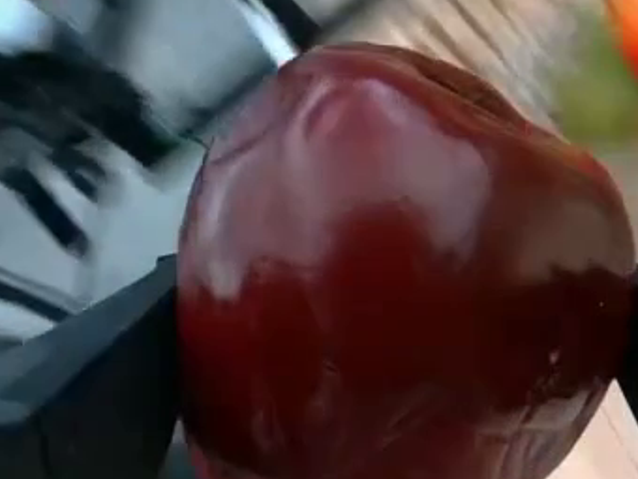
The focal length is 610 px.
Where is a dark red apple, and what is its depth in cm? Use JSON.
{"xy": [404, 260], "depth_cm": 7.4}
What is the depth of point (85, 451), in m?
0.068
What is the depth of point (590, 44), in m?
0.336
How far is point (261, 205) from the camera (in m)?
0.078
